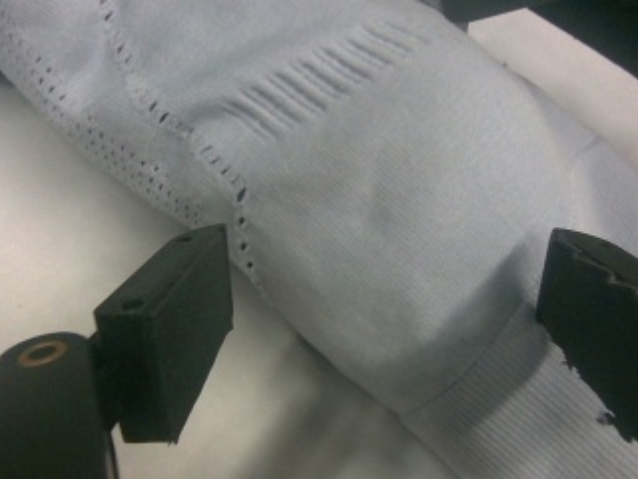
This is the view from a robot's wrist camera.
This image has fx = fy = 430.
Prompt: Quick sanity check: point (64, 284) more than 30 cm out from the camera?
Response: no

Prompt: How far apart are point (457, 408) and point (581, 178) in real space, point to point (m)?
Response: 0.074

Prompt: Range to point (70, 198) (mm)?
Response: 153

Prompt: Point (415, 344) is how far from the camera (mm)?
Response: 114

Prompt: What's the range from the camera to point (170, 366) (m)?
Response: 0.069

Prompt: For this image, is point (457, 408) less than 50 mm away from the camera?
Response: no

